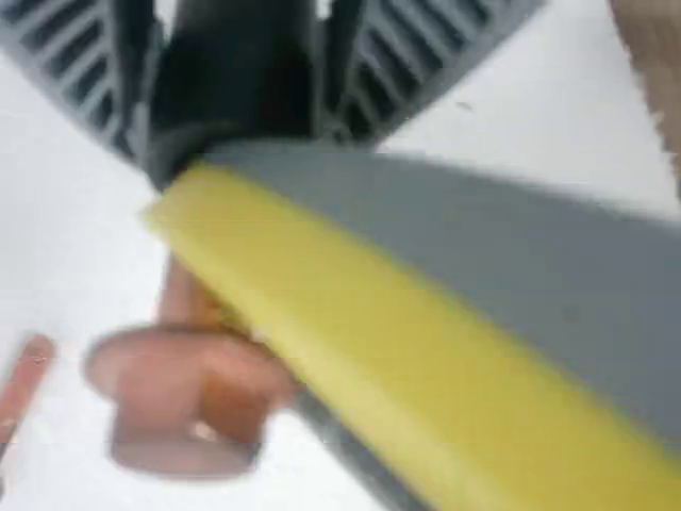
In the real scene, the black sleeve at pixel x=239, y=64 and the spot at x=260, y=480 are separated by 19.2 centimeters, point to point.
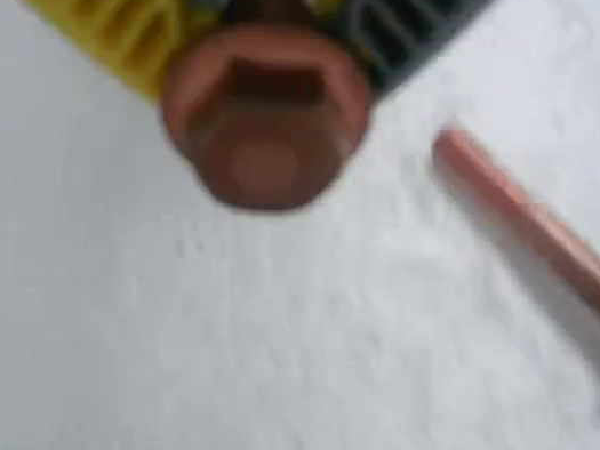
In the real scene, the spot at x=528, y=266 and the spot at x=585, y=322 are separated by 4.2 centimeters, point to point.
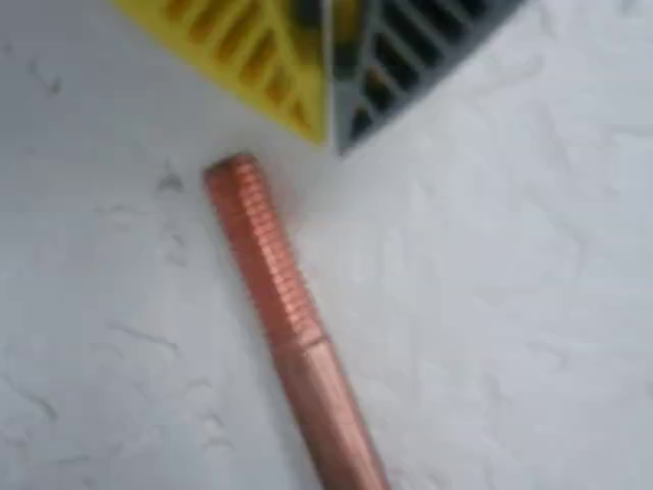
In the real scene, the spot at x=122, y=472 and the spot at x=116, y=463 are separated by 0.3 centimeters, point to point.
